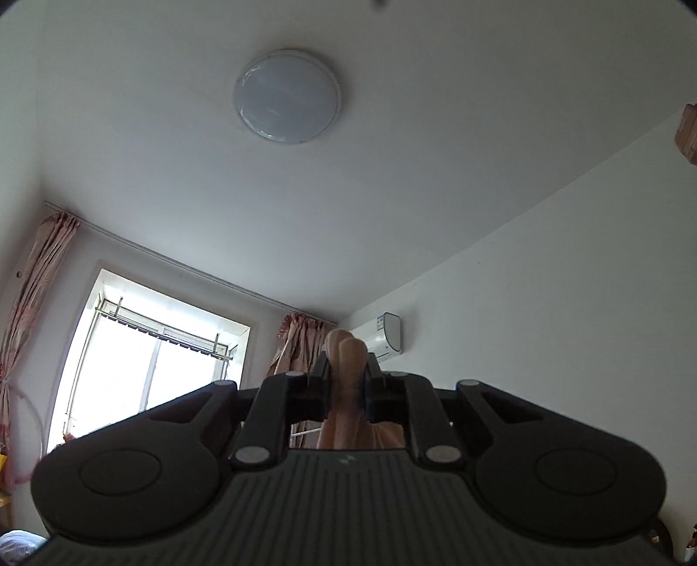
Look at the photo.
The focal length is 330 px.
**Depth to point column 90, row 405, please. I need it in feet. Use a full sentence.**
The camera sees point column 90, row 405 at a depth of 6.8 ft.

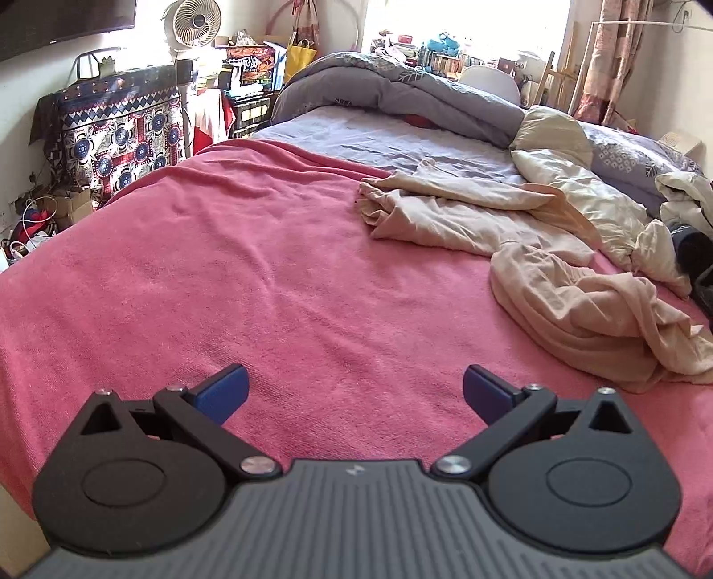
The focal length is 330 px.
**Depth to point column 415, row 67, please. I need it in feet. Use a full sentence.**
The camera sees point column 415, row 67 at a depth of 7.7 ft.

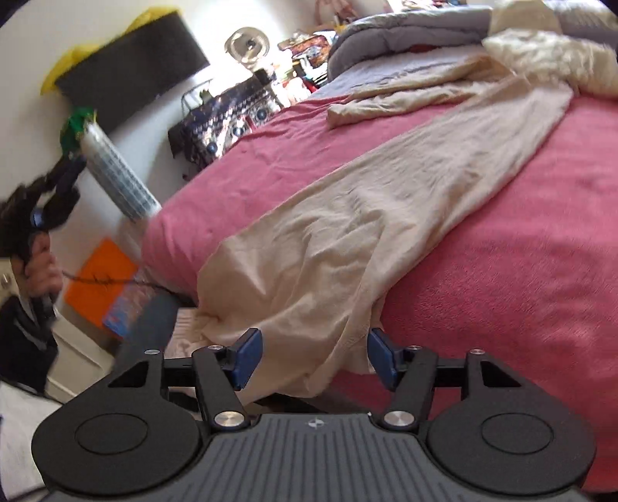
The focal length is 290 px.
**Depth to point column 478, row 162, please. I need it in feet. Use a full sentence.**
The camera sees point column 478, row 162 at a depth of 0.7 ft.

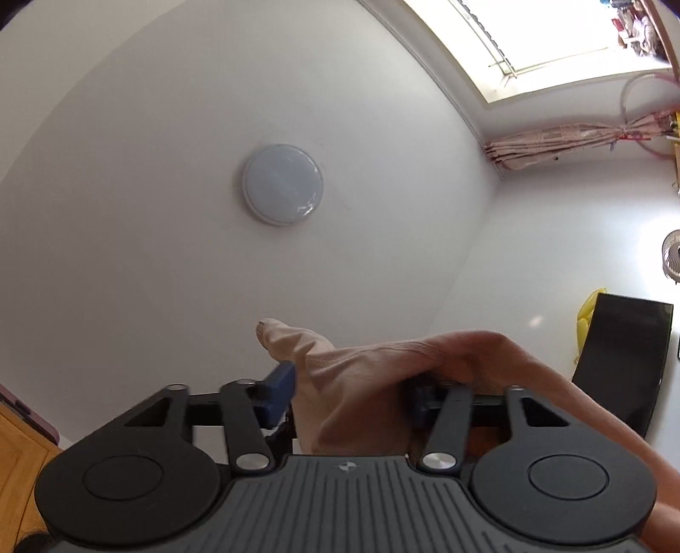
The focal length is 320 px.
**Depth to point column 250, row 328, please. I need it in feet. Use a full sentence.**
The camera sees point column 250, row 328 at a depth of 6.0 ft.

